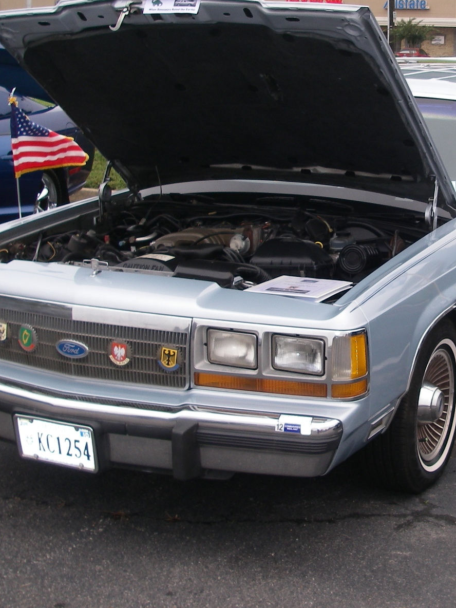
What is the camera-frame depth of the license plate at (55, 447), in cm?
324.3
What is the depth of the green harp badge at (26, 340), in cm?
329.9
